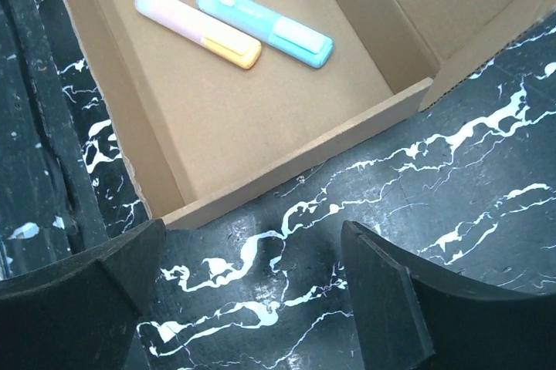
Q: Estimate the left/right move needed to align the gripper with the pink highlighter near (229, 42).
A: Left 0.019 m.
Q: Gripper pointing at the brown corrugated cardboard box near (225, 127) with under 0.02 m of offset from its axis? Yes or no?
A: No.
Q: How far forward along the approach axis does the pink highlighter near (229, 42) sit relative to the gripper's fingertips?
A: 0.167 m.
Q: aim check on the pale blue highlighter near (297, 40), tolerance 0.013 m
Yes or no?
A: No.
